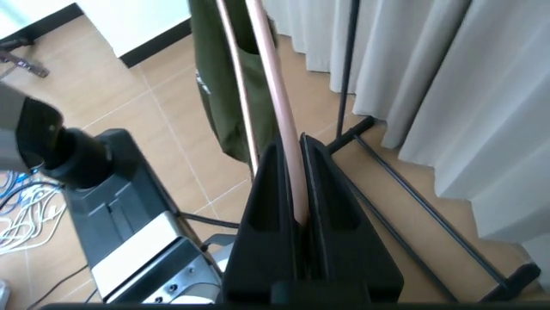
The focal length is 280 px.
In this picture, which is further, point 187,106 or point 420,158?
point 187,106

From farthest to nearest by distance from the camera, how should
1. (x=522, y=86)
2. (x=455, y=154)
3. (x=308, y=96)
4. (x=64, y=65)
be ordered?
(x=64, y=65)
(x=308, y=96)
(x=455, y=154)
(x=522, y=86)

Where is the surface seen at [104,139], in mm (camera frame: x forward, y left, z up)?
(500, 301, 30)

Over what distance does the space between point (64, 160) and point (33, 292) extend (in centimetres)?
120.5

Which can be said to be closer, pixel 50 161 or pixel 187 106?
pixel 50 161

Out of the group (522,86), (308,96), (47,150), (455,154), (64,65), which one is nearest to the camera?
(47,150)

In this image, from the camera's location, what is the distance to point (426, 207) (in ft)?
3.370

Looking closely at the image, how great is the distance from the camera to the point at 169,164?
4.434ft

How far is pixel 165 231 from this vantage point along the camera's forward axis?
0.416 meters

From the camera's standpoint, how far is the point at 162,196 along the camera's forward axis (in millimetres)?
446

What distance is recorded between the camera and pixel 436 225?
1.001 m

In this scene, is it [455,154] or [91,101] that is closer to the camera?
[455,154]

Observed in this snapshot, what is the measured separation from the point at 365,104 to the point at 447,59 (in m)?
0.405

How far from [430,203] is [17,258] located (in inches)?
69.92

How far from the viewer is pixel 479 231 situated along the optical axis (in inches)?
37.53

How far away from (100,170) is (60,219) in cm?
114.6

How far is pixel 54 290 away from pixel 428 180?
1.575 m

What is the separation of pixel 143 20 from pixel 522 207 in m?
1.892

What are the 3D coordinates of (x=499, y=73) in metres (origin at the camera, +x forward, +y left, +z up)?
(0.638, -0.519, 0.188)

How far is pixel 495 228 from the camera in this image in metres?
0.874

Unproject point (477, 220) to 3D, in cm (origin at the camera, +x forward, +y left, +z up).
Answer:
(96.6, -70.7, -22.1)

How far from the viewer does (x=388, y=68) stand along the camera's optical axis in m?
0.858

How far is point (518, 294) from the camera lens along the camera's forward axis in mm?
874
